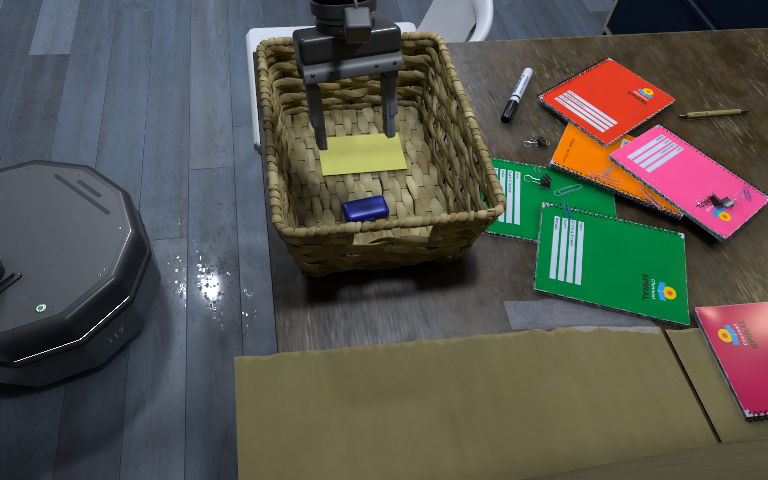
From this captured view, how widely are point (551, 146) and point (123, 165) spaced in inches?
54.70

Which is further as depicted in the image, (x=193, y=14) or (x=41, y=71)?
(x=193, y=14)

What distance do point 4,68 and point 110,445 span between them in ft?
4.768

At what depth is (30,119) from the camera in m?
1.852

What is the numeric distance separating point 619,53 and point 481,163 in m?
0.543

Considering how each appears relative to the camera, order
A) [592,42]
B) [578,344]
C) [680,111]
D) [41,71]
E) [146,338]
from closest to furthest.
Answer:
[578,344] < [680,111] < [592,42] < [146,338] < [41,71]

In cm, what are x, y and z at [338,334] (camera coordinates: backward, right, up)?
(-69.6, -5.6, -11.7)

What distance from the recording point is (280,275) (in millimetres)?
738

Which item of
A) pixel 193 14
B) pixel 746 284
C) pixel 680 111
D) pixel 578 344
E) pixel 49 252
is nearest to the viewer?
pixel 578 344

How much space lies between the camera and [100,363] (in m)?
1.362

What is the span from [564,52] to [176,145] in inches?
50.34

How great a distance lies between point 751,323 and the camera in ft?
2.427

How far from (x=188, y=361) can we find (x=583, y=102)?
1.098 m

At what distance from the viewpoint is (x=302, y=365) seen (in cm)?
66.5

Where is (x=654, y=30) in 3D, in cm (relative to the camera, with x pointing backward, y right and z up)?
(-206.7, 99.1, 76.7)

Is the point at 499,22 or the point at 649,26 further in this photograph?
the point at 499,22

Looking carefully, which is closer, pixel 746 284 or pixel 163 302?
pixel 746 284

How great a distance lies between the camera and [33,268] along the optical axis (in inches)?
49.22

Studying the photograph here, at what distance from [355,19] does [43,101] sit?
71.17 inches

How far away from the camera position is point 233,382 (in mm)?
1405

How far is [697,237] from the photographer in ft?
2.727

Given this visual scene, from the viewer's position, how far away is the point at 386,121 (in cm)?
67.0

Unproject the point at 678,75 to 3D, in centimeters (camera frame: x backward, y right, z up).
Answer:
(-105.1, 54.9, 30.6)
